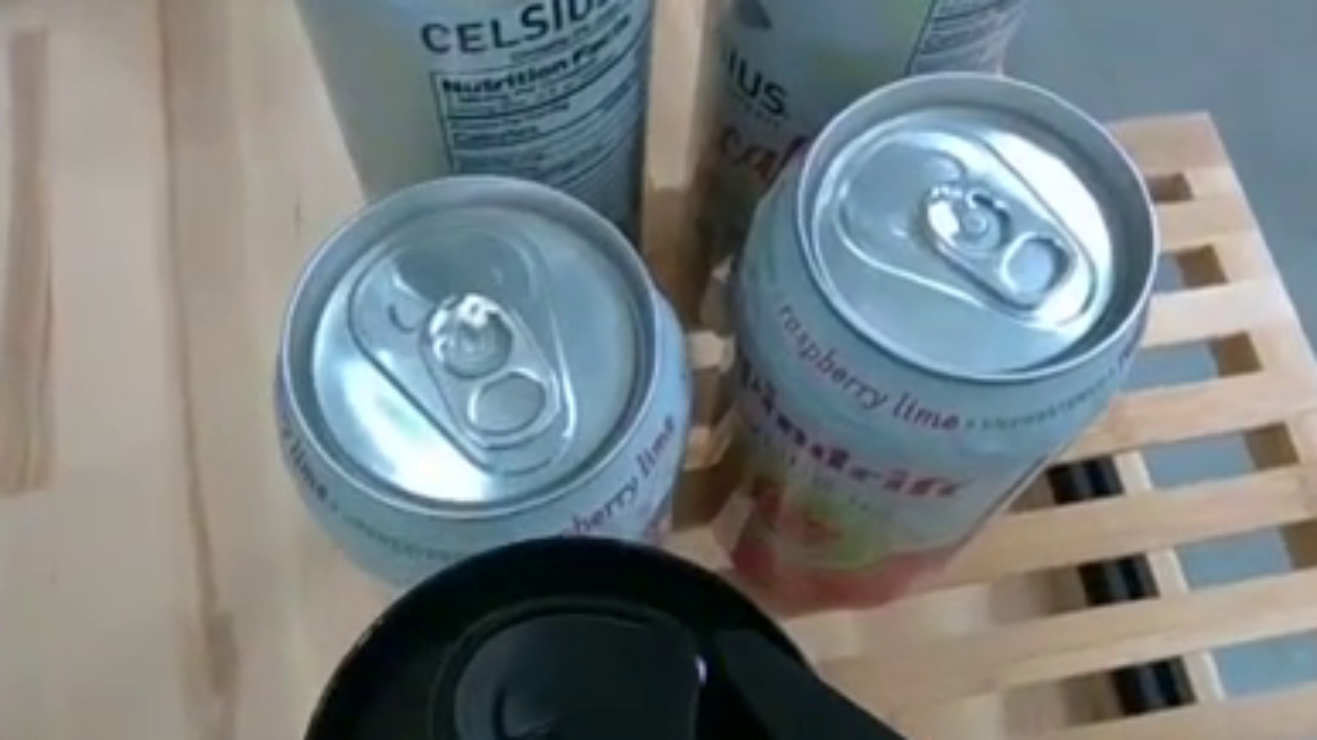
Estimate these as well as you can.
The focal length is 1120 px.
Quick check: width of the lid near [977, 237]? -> I'd estimate 5.2cm.
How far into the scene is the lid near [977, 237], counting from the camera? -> Looks like 16.7cm.
